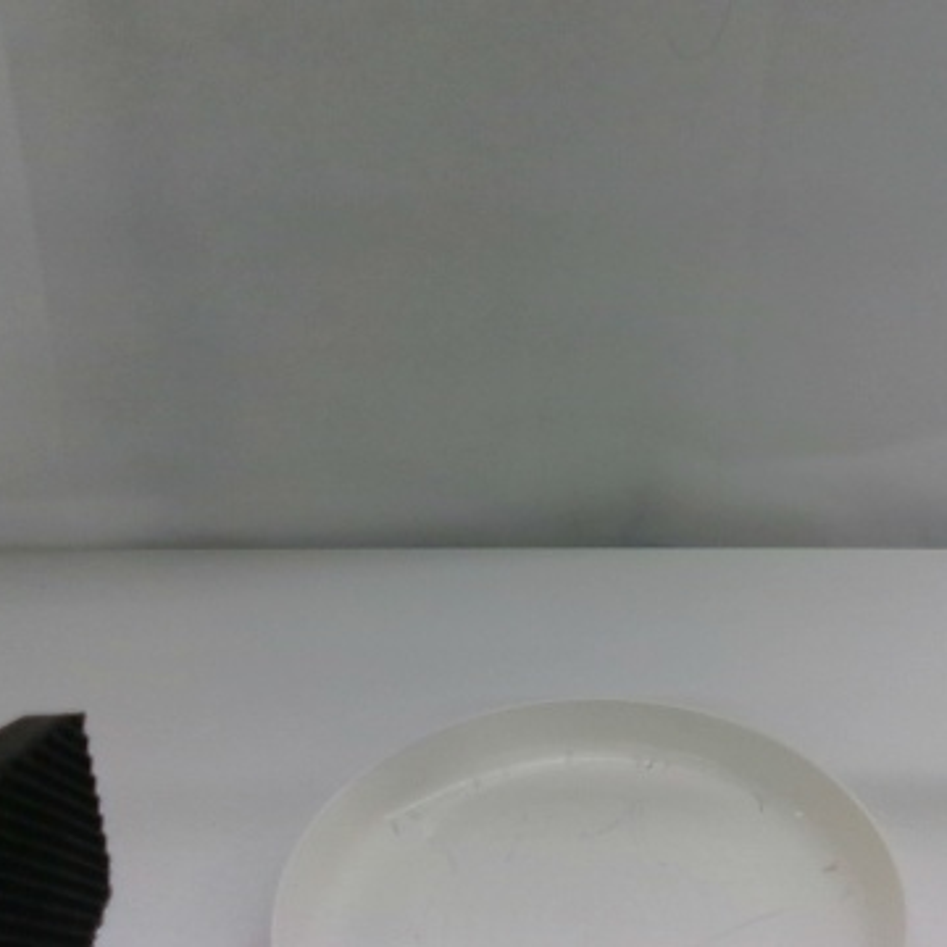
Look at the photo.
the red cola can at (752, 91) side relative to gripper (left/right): not in this picture
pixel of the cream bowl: (498, 843)
